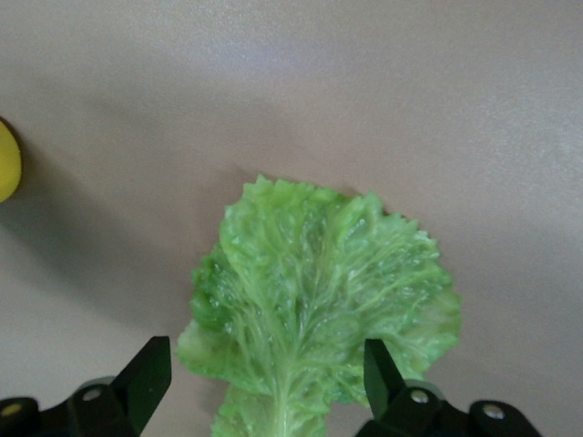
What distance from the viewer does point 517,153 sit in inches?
5.43

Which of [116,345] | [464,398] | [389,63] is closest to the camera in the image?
[389,63]

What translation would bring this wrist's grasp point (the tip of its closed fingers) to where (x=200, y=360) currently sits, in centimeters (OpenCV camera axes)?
(-3.3, 0.6, 0.1)

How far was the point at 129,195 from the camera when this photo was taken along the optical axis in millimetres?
165

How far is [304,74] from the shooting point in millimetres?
141

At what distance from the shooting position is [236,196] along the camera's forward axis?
15.9 cm

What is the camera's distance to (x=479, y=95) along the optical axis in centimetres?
13.5

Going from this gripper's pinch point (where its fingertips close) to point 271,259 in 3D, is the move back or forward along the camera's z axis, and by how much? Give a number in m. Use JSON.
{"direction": "back", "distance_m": 0.022}

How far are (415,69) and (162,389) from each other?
0.162 m

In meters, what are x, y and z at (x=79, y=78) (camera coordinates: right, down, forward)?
(-0.095, -0.062, 0.154)

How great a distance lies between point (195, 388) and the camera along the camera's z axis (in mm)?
189

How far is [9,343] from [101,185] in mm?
116

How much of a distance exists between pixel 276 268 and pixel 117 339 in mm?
107

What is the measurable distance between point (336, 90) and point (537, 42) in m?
0.075

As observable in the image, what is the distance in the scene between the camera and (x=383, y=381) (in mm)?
118

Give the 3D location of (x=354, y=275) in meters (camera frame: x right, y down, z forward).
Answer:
(0.025, 0.023, 0.146)

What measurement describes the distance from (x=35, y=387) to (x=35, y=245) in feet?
0.296

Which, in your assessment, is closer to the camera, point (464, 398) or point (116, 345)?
point (464, 398)

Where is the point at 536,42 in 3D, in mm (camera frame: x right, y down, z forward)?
(89, -65, 128)

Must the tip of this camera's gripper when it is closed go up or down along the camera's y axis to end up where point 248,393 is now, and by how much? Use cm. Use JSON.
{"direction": "down", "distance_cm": 2.0}

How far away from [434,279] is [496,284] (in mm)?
29

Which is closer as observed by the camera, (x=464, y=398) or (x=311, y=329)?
(x=311, y=329)

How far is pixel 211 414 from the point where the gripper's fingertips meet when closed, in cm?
6.4

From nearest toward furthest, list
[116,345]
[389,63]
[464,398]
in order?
[389,63] → [464,398] → [116,345]

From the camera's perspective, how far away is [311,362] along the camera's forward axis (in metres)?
0.151

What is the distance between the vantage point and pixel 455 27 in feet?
0.427
